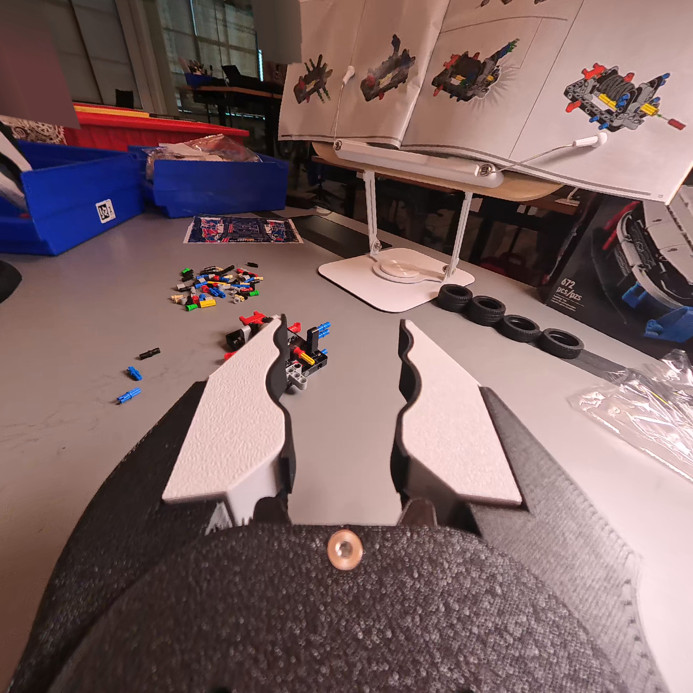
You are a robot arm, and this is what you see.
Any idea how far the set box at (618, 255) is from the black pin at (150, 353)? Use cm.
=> Around 52.4 centimeters.
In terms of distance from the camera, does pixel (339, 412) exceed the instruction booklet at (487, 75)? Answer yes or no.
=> No
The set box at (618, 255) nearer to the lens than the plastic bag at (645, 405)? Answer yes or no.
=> No
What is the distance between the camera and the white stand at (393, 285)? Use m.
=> Around 0.429 meters.
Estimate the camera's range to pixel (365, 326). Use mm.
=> 340 millimeters or so.
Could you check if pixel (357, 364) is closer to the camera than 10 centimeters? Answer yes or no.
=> No
